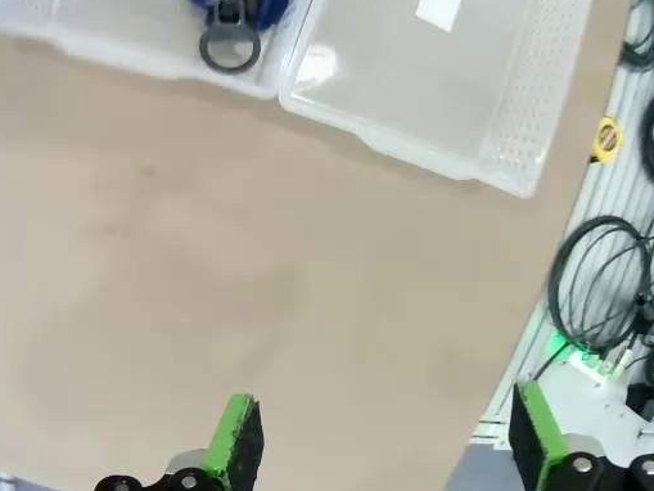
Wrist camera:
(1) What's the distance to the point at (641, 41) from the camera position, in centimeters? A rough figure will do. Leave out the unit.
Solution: 57
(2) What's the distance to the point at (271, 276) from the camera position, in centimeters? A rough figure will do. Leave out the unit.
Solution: 40
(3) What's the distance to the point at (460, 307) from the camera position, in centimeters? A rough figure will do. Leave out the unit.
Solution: 45
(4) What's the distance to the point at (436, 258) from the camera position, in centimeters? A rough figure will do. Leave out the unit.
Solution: 43
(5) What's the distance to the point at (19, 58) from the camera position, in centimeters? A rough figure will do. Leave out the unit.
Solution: 30
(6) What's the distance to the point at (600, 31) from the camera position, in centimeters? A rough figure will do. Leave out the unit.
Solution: 40
